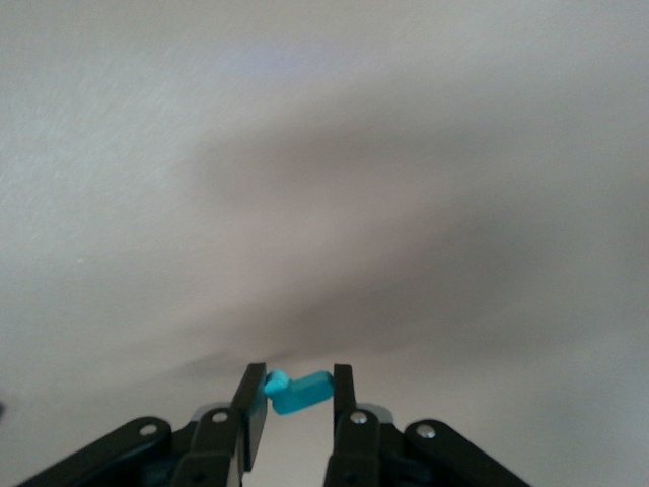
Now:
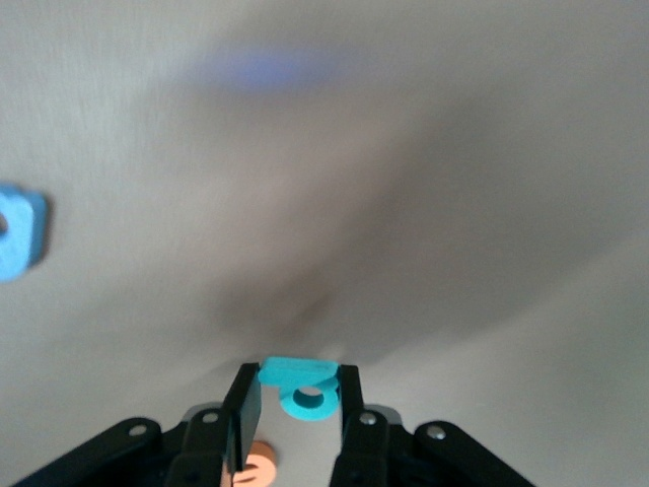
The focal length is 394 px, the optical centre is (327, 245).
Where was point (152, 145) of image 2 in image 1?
[90, 384]
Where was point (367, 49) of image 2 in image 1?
[257, 351]
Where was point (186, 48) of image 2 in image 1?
[129, 332]
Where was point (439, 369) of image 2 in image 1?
out of view
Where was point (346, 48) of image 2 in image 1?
[242, 349]
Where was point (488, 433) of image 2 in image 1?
out of view
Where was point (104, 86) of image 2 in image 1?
[66, 345]
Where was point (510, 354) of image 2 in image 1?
out of view
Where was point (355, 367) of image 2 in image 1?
on the gripper
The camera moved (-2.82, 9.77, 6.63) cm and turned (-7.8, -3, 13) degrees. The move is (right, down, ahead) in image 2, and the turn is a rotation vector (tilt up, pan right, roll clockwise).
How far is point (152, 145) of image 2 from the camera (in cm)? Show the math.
In image 1: (90, 384)
Lens distortion: small
Without the rotation = (90, 384) rotated by (7.8, 3, -13) degrees = (155, 367)
Parallax in y = 367 − 145 = 222 px
Pixels from centre = 367 − 245 = 122 px
Depth = (focal length × move down − pixels from centre × move ahead) ÷ parallax = (394 × 9.77 − 122 × 6.63) ÷ 222 = (3849.38 − 808.86) ÷ 222 = 3040.52 ÷ 222 = 13.7 cm
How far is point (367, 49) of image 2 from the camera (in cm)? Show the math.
In image 1: (257, 351)
Lens distortion: small
Without the rotation = (257, 351) rotated by (7.8, 3, -13) degrees = (298, 305)
Parallax in y = 305 − 49 = 256 px
Pixels from centre = 305 − 245 = 60 px
Depth = (focal length × move down − pixels from centre × move ahead) ÷ parallax = (394 × 9.77 − 60 × 6.63) ÷ 256 = (3849.38 − 397.8) ÷ 256 = 3451.58 ÷ 256 = 13.5 cm
